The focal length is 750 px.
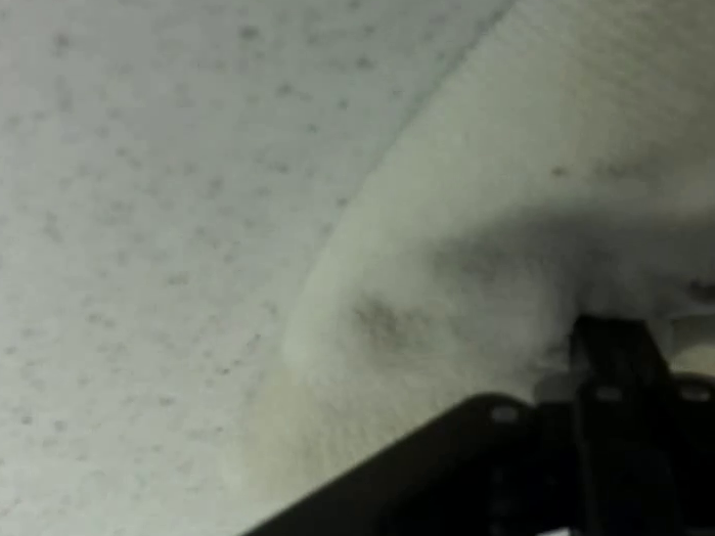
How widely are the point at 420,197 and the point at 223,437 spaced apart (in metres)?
0.090

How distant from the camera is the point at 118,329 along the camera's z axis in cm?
15.8

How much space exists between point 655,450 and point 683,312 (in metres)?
0.063

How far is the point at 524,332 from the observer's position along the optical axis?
153mm

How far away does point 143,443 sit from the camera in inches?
7.43

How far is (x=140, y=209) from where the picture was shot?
13.6 cm

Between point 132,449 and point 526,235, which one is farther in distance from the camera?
point 132,449

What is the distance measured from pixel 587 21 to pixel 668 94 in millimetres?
20

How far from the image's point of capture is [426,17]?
0.371ft

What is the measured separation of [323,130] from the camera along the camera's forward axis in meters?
0.127

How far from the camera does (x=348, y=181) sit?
13.5cm

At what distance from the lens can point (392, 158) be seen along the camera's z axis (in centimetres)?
13.2

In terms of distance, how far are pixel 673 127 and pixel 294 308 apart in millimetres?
83

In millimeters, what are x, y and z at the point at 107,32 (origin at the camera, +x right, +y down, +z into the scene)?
(-35, -33, 112)

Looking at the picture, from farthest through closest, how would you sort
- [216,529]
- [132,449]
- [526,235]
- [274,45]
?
[216,529] > [132,449] > [526,235] > [274,45]

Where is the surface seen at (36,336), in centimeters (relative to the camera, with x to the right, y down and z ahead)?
(-6.2, 1.3, 15.7)

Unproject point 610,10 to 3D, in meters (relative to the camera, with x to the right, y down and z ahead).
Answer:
(0.039, -0.040, 0.112)

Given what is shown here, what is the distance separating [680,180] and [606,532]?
7.2cm

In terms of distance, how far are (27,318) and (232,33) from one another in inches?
2.91

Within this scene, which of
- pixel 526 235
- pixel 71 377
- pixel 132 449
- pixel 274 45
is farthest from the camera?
pixel 132 449

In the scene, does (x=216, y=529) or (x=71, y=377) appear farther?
(x=216, y=529)

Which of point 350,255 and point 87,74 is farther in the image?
point 350,255

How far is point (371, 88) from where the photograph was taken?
0.398ft
